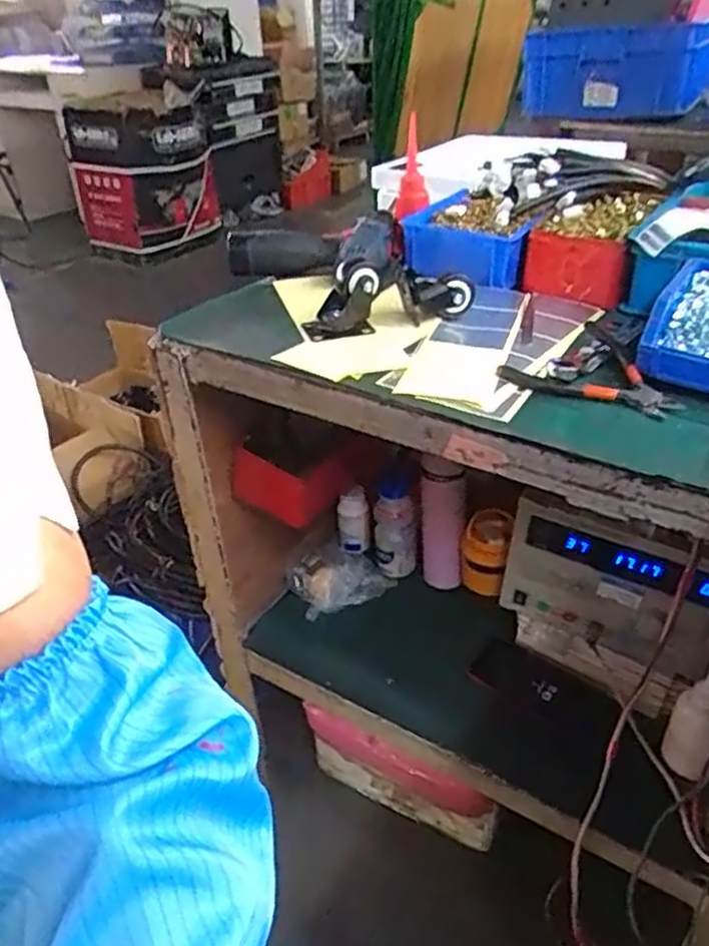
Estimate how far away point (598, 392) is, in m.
0.614
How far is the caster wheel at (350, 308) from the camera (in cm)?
72.4
